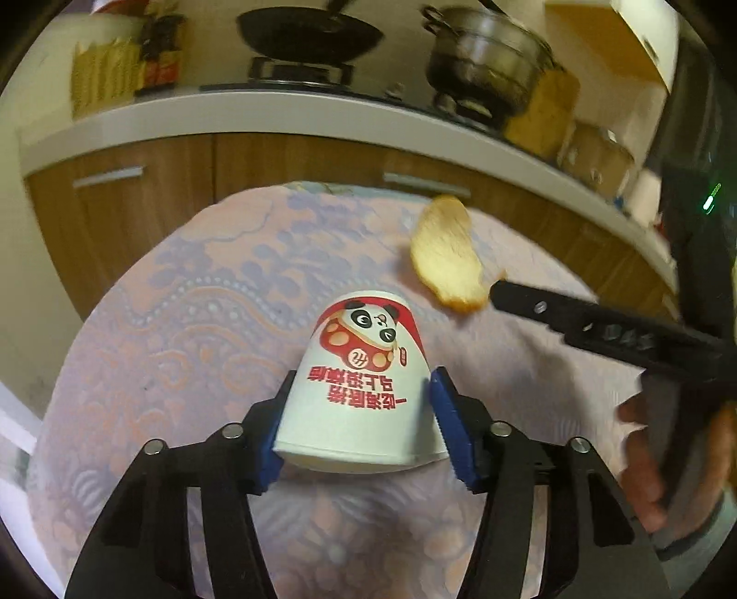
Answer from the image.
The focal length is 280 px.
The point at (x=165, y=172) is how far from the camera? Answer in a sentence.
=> The scene depth at the point at (x=165, y=172) is 27.7 cm.
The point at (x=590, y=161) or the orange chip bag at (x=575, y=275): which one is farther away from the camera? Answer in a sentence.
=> I can't find the orange chip bag in this picture.
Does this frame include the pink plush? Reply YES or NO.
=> NO
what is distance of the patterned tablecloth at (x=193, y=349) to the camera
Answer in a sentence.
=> In this image, the depth of the patterned tablecloth at (x=193, y=349) is roughly 13.5 cm.
